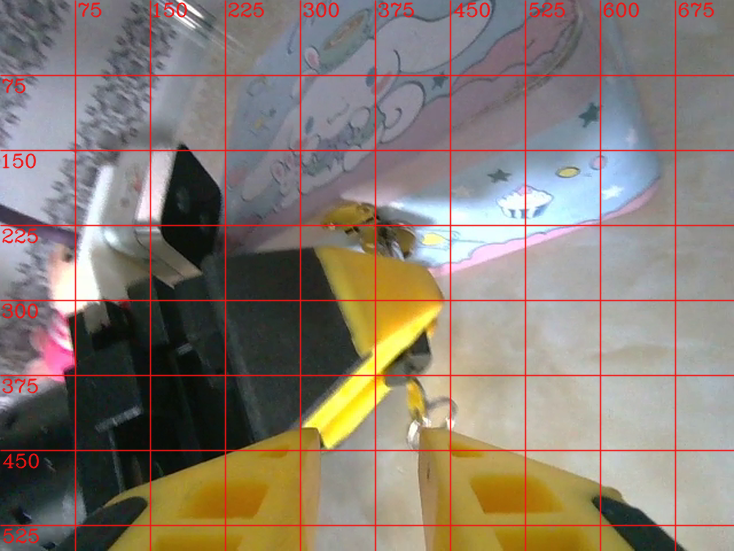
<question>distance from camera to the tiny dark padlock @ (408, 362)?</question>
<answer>~5.8 inches</answer>
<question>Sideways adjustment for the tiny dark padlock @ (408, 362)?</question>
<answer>0.5 inches to the right</answer>
